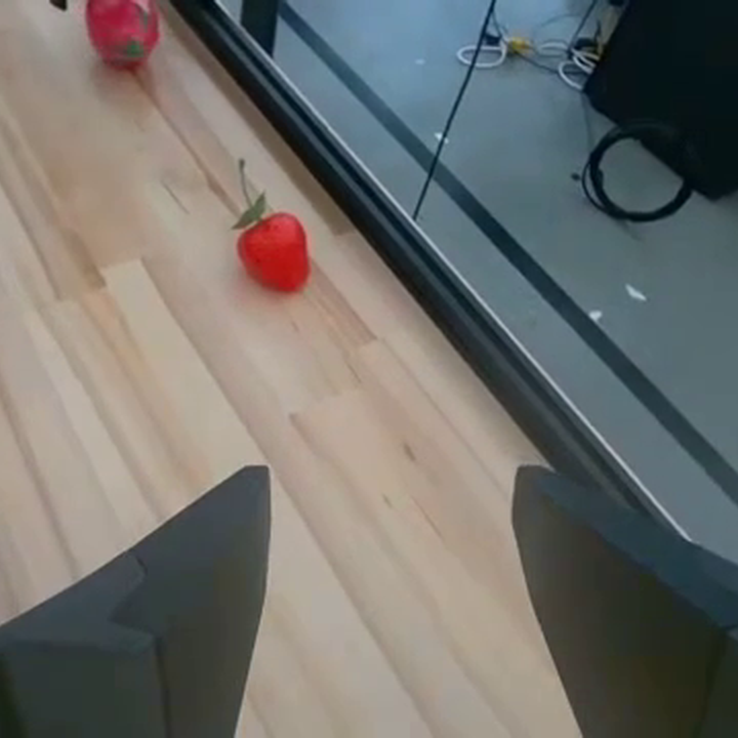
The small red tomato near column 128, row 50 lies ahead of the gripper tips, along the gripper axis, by 40.1 centimetres.
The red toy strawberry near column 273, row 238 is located 26.8 centimetres from the end effector's fingertips.
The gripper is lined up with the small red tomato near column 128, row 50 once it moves 15.4 centimetres to the left and 10.2 centimetres up.
